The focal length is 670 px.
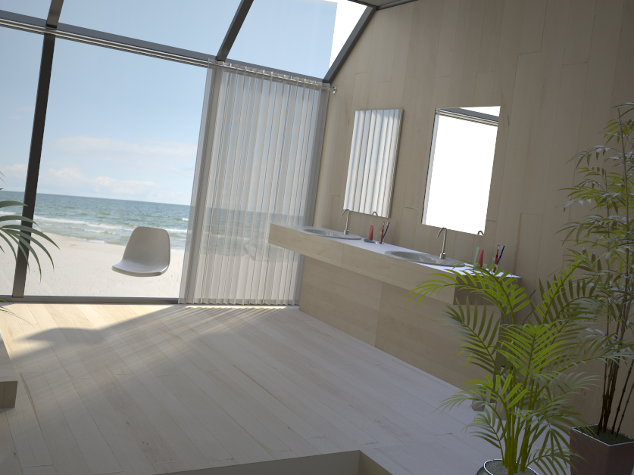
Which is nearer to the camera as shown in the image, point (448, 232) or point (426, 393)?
point (426, 393)

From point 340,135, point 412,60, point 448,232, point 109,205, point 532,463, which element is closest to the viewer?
point 532,463

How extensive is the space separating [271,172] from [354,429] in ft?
9.82

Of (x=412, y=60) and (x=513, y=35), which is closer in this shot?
(x=513, y=35)

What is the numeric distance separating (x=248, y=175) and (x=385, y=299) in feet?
5.51

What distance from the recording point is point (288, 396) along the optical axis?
12.5 ft

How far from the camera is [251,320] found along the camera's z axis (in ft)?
18.2

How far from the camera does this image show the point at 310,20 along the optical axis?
627 inches

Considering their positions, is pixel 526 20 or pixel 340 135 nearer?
pixel 526 20

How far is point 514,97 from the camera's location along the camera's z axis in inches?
168

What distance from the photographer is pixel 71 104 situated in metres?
14.7

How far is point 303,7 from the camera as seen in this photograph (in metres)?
15.9

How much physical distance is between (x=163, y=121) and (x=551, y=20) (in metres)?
12.5

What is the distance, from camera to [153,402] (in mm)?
3460

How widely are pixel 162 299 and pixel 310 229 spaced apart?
1387mm

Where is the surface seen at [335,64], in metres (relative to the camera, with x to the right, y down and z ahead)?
(0.17, -1.60, 6.09)

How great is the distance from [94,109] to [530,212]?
1277 centimetres

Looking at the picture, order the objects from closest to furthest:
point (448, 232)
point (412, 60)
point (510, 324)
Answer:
point (510, 324), point (448, 232), point (412, 60)

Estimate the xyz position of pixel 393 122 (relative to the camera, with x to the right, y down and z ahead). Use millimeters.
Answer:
(613, -925, 5315)

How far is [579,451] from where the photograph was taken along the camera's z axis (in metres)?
3.01

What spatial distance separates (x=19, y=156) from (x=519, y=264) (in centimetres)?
1292

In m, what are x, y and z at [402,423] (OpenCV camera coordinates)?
(0.45, 0.97, 3.62)

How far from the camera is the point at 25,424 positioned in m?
3.00
